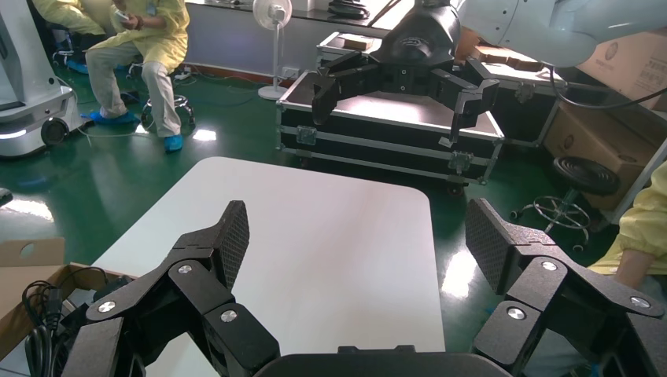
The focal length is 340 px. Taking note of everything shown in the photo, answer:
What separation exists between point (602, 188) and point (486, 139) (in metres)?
0.605

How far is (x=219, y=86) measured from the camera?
3431 millimetres

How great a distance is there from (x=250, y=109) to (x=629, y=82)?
2.671 m

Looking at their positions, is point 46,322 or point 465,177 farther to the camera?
point 465,177

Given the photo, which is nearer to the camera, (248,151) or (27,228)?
(27,228)

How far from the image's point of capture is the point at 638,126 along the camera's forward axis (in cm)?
249.4

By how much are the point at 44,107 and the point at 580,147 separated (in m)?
3.587

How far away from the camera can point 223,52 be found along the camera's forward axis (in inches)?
141.41

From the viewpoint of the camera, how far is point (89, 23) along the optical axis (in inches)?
131.37

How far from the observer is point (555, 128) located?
9.074ft

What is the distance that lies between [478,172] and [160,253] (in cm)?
187.1

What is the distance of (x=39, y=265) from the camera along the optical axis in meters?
0.512

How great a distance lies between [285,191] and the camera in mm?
815

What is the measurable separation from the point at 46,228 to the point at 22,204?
0.957 ft

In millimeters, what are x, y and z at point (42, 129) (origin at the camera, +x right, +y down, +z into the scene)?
(-1799, -394, 2094)

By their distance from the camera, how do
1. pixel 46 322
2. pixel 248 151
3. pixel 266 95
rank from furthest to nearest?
pixel 266 95 > pixel 248 151 > pixel 46 322

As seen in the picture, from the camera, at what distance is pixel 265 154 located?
2419 millimetres

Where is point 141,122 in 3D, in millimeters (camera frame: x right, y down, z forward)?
(-1482, -540, 2624)

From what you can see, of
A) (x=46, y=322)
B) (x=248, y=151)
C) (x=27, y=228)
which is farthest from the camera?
(x=248, y=151)

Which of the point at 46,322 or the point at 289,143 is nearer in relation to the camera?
the point at 46,322

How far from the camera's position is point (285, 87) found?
342.1cm

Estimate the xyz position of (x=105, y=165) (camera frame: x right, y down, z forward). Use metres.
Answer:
(-1.448, -0.174, 2.153)

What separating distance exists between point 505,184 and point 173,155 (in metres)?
2.356
